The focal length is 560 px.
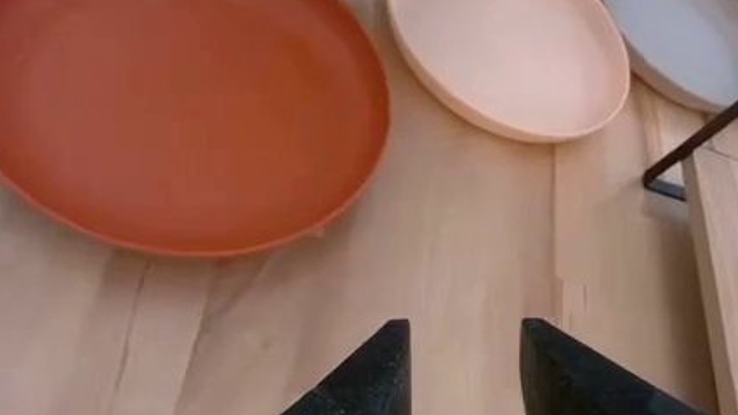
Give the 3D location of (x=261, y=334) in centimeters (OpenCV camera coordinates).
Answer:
(-4.9, 5.8, 26.0)

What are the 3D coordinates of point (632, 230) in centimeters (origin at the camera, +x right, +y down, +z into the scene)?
(17.4, 1.5, 35.6)

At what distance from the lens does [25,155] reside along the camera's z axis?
0.25 meters

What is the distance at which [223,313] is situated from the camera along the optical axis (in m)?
0.26

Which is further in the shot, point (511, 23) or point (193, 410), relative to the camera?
point (511, 23)

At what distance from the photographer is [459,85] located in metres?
0.37

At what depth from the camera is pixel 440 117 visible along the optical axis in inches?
13.91

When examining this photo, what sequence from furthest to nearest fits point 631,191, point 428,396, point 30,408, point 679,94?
point 679,94, point 631,191, point 428,396, point 30,408

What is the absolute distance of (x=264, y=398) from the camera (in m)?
0.25

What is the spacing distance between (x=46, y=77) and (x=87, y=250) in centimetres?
8.6

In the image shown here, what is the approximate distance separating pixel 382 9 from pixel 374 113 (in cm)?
11.0

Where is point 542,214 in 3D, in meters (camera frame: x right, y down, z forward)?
(0.108, 0.004, 0.340)

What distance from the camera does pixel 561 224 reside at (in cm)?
34.0

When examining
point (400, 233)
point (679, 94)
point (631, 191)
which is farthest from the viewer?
point (679, 94)

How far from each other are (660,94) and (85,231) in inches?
16.09

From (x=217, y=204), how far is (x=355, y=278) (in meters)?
0.07

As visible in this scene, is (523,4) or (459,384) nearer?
(459,384)

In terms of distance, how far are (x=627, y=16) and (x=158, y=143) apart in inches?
15.38

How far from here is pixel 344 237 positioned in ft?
0.97

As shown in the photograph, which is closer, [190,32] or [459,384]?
[459,384]

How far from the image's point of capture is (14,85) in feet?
0.88

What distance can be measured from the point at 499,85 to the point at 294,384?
239 mm

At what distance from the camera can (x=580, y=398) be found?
7.3cm
